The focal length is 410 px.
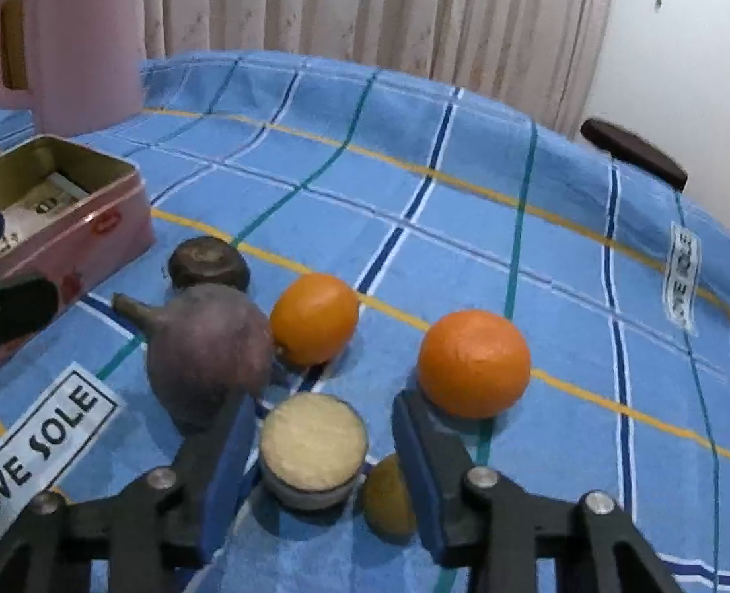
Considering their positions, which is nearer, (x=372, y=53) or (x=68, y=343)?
(x=68, y=343)

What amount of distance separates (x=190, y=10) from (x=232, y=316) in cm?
103.5

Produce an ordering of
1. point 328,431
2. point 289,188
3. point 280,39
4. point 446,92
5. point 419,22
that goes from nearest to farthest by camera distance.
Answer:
1. point 328,431
2. point 289,188
3. point 446,92
4. point 280,39
5. point 419,22

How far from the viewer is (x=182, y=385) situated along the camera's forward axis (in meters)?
0.114

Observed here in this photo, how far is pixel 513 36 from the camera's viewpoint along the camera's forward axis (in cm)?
143.4

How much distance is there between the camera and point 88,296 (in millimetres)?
173

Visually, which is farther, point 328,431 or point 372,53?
point 372,53

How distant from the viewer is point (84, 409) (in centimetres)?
12.8

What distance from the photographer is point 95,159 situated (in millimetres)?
202

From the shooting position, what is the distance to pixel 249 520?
4.57 inches

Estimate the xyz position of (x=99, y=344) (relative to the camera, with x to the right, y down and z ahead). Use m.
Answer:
(-0.119, 0.022, 0.153)

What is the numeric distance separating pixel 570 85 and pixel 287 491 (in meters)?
2.412

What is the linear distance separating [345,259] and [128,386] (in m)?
0.131

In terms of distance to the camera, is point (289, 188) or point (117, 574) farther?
point (289, 188)

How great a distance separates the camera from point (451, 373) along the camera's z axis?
14.9 centimetres

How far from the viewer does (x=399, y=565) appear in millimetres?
113

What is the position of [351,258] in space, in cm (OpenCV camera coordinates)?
(-0.7, -2.1, 22.5)

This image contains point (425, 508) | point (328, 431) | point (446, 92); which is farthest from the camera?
point (446, 92)

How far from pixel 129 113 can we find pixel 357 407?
1.361ft

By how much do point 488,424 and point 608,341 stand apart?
4.29 inches

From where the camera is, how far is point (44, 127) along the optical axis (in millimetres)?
310

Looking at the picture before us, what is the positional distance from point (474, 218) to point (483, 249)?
36 mm

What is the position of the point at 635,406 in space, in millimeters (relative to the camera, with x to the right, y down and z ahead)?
(146, 57, 175)
